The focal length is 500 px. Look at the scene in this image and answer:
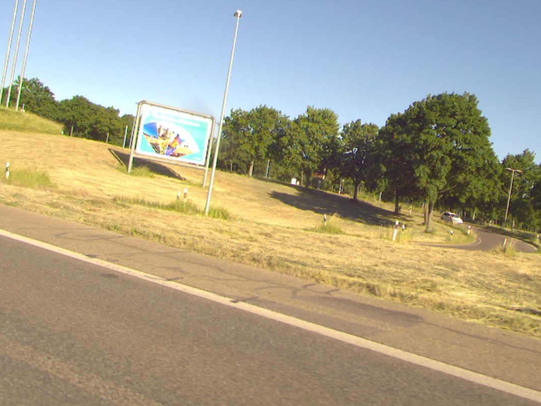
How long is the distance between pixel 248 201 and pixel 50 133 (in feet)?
94.4

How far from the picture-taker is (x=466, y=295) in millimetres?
8986

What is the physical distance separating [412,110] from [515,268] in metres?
29.6

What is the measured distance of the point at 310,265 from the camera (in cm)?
1003

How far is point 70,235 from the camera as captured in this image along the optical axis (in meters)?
10.3

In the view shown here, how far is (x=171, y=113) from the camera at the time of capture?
56425 millimetres

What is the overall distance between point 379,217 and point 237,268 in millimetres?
60214

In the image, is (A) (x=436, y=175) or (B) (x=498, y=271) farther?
(A) (x=436, y=175)

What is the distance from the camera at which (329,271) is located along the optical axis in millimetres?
9475

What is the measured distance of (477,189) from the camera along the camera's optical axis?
44.4 m

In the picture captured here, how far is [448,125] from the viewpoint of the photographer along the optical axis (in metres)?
45.5

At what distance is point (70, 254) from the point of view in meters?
8.15

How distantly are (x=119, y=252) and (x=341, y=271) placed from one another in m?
4.04

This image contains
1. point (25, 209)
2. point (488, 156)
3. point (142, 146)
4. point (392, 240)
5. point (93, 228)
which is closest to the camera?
point (93, 228)

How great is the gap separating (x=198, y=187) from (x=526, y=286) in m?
44.9

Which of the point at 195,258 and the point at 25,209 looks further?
the point at 25,209

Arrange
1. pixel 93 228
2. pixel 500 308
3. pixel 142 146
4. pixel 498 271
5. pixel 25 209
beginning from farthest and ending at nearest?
pixel 142 146
pixel 498 271
pixel 25 209
pixel 93 228
pixel 500 308

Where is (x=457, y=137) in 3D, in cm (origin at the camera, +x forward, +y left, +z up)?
(4513, -1759, 586)

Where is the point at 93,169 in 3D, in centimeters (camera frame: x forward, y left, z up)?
(5154, 1743, 325)

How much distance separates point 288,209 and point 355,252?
3926 cm

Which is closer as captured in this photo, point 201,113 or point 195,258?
point 195,258

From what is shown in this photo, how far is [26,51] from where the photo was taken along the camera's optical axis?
69764mm

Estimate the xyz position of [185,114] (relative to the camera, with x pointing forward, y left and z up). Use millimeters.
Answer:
(56715, 9413, 9568)
